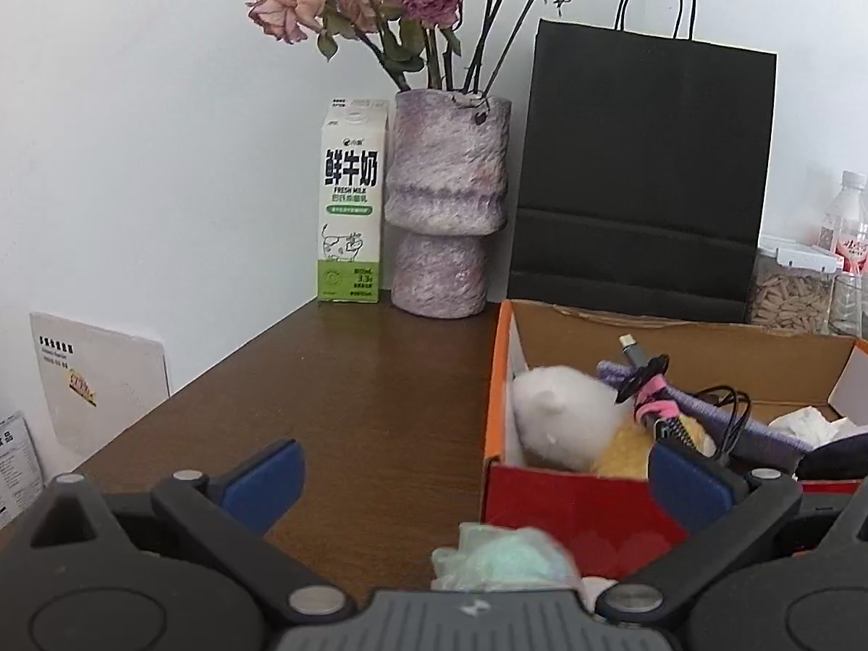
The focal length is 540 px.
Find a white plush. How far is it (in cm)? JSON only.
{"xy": [567, 417], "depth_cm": 27.8}
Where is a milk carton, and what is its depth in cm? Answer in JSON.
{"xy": [355, 123], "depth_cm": 56.6}
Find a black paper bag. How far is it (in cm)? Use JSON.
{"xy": [648, 136], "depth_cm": 50.7}
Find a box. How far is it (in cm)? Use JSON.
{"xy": [608, 521], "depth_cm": 21.0}
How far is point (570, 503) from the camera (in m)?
0.208
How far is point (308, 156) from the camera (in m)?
0.679
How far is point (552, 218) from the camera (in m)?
0.542
